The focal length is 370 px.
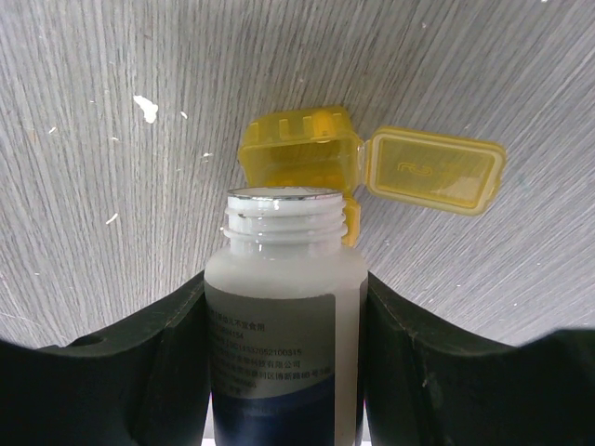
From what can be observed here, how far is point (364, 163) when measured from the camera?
127 millimetres

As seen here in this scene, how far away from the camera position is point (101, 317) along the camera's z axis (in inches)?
9.41

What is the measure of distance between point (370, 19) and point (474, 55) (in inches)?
1.51

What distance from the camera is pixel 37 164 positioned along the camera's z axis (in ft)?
0.473

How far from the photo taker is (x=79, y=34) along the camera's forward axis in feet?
0.357

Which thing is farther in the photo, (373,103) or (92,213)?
(92,213)

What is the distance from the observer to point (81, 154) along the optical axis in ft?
0.464

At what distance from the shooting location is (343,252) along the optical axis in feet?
0.341

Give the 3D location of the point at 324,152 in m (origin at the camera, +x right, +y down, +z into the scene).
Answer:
(0.011, -0.025, 0.122)

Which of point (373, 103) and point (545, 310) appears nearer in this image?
point (373, 103)

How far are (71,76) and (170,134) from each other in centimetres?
3.6

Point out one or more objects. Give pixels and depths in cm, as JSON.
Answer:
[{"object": "translucent yellow two-cell pill box", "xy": [299, 153], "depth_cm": 12.2}, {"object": "grey wood-grain table", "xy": [93, 139], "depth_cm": 13.7}, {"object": "white plastic bottle", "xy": [284, 279], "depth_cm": 9.2}]

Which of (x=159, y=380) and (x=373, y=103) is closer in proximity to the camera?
(x=159, y=380)

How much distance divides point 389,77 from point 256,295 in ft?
0.284

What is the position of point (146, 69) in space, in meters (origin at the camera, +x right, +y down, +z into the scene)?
(-0.047, -0.051, 0.118)

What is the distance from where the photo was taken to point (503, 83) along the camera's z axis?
0.127 m

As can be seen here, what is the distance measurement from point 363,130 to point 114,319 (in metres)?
0.202

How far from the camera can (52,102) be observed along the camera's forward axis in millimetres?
125
